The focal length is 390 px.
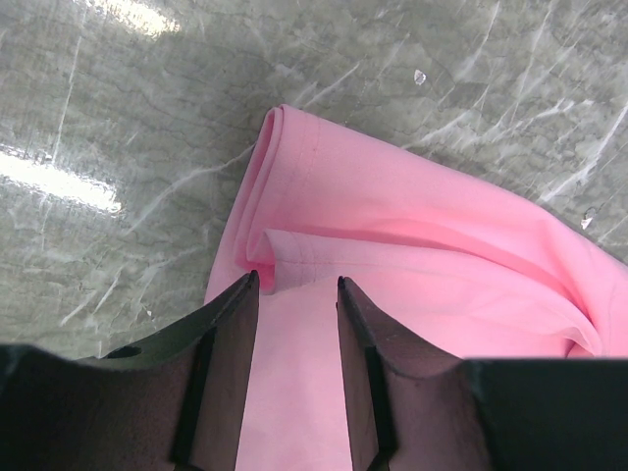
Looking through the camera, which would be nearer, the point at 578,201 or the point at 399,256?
the point at 399,256

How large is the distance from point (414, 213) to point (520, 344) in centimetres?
15.3

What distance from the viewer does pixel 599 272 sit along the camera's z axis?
0.868 ft

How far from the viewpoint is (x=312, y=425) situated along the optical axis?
0.261m

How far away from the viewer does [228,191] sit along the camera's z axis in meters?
0.182

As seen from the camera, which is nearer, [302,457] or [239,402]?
[239,402]

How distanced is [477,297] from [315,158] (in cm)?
14.1

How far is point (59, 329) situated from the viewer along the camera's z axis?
18.2 cm

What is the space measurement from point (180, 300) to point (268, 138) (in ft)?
0.307

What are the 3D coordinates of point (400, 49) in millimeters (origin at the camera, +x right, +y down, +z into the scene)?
(42, -89, 181)

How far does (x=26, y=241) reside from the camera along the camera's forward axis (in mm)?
163

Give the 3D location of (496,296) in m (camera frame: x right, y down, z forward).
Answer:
(0.116, 0.037, 0.242)

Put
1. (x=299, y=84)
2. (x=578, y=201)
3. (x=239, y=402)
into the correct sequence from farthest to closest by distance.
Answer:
(x=578, y=201)
(x=299, y=84)
(x=239, y=402)

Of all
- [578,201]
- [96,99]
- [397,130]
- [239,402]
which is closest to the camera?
[239,402]

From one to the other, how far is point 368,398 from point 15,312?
7.06 inches

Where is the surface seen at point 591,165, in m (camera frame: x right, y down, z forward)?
(0.183, -0.048, 0.250)

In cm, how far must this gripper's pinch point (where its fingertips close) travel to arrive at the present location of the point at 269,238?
3.4

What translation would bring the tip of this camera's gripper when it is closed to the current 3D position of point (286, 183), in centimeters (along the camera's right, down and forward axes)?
(-0.6, -4.3, 2.6)

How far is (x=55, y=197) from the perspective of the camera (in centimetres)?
16.0

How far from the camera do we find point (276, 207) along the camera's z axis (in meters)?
0.180

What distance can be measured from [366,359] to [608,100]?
25.8 centimetres

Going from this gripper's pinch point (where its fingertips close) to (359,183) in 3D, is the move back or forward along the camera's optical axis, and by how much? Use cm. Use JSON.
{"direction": "forward", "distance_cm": 3.7}

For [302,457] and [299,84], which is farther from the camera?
[302,457]

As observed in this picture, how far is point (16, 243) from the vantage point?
0.531ft

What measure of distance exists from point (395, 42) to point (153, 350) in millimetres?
169

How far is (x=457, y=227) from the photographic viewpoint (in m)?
0.218

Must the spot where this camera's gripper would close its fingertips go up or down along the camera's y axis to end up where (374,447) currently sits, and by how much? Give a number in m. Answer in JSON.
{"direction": "down", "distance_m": 0.020}
